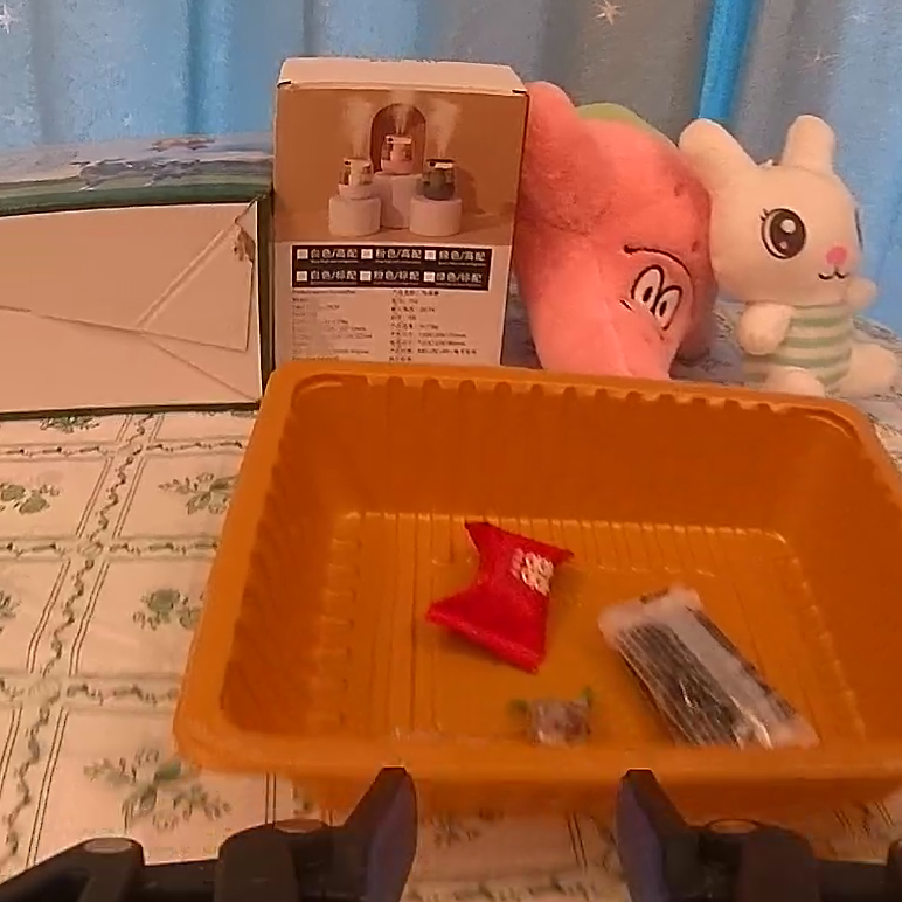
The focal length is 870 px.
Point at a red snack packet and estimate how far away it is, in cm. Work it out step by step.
Location: (500, 610)
Edges: (480, 645), (528, 538)
Span in pixels = √((528 − 480)² + (645 − 538)²) = 117 px
Actual span ≈ 4.8 cm
Distance = focal length × actual span ÷ span in pixels = 870 × 4.8 ÷ 117 = 35.7 cm
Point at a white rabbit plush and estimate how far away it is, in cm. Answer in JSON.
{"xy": [786, 224], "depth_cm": 45.7}
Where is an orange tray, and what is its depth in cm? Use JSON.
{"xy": [774, 505], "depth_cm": 41.3}
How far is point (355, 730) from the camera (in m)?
0.30
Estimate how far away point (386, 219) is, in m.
0.44
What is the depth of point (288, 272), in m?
0.45
